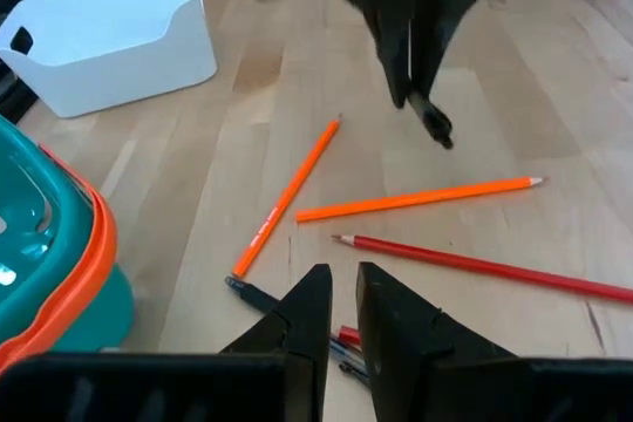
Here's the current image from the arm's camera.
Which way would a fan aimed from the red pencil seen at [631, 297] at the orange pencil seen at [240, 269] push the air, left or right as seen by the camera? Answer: left
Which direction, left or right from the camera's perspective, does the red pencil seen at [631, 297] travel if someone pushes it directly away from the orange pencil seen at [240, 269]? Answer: right
